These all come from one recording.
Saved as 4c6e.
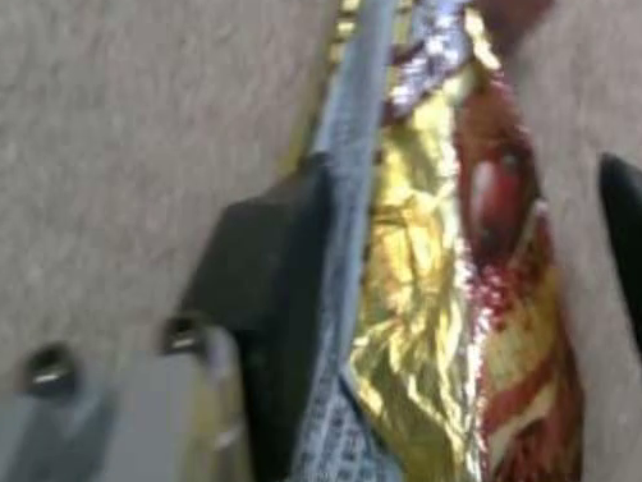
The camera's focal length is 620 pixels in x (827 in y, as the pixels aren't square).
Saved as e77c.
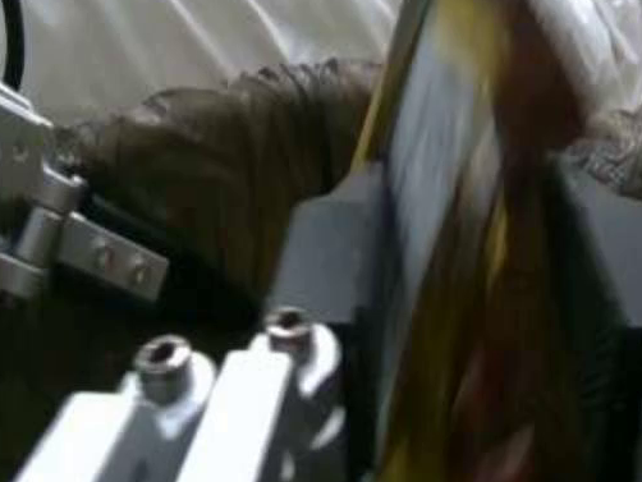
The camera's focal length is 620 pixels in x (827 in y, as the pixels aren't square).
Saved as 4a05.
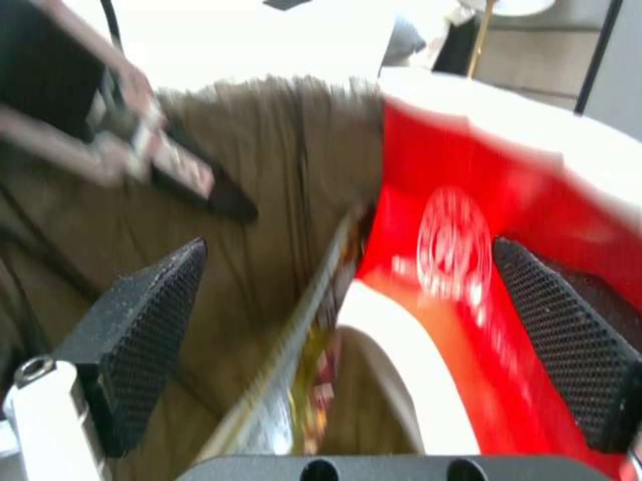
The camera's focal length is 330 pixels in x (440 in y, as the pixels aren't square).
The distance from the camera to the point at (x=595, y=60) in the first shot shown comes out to 164 millimeters.
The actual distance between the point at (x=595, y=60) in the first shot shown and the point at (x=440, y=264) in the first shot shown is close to 85 millimeters.
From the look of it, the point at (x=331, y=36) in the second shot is 756 millimeters from the camera.
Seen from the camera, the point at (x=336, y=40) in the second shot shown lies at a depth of 758 millimeters.
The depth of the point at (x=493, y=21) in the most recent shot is 1067 millimeters.
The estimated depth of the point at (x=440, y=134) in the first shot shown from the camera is 119 millimeters.
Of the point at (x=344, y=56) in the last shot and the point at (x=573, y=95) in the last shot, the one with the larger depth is the point at (x=573, y=95) in the last shot.
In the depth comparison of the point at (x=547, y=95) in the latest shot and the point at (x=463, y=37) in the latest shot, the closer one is the point at (x=547, y=95) in the latest shot.
